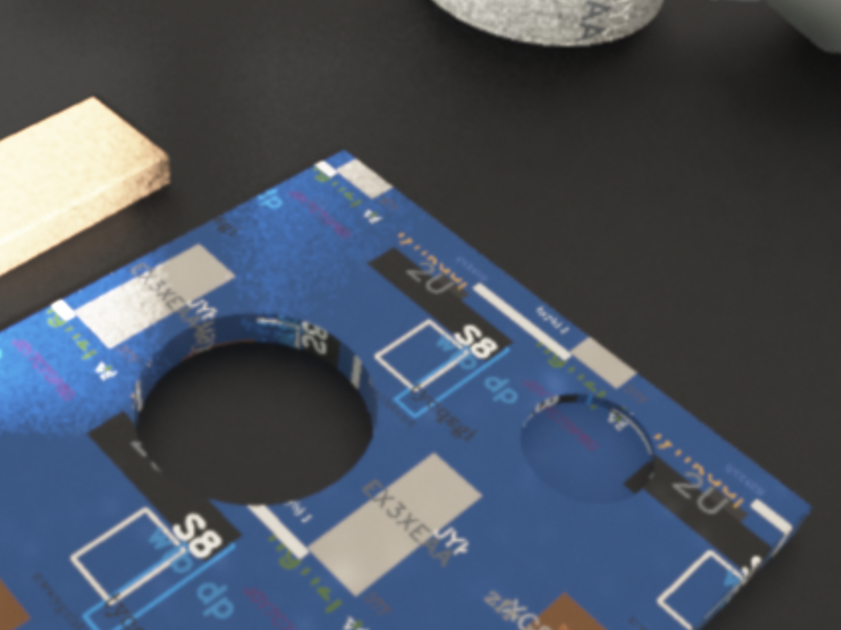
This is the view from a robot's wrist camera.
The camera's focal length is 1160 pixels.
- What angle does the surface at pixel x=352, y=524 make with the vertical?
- roughly 90 degrees
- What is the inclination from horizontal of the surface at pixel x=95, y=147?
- roughly 0 degrees
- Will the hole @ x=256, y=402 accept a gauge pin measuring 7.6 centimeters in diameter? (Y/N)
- N
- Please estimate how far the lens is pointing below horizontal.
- roughly 47 degrees
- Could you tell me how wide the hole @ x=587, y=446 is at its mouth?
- roughly 2.9 centimeters
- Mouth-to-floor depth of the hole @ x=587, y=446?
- roughly 0.3 centimeters
